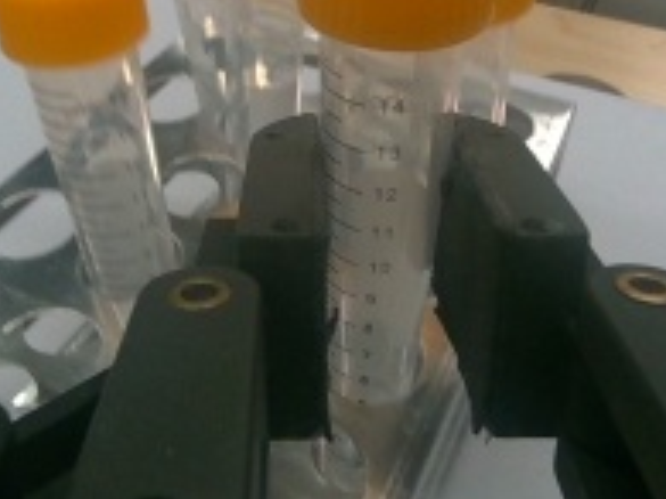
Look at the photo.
Can you tell how far the surface at [507, 271] is from the camera? Reply in plain English.
The surface at [507, 271] sits about 3.1 inches away.

In this picture, how far from the camera is the surface at [315, 268]? Reply in plain English.
Maybe 3.1 inches.

From the camera, how far is the surface at [630, 254]? Reply in plain English.
Approximately 9.5 inches.

how far is the surface at [589, 52] from the surface at [315, 268] in real life
Reply in plain English.
About 12.8 inches, straight-line.

What is the Euclidean distance between the surface at [220, 490] and the surface at [630, 254]? Reply in plain English.
Just about 8.5 inches.

Using depth, how far is the surface at [442, 25] from the surface at [507, 271]? Reply in plain English.
Looks like 1.0 inches.

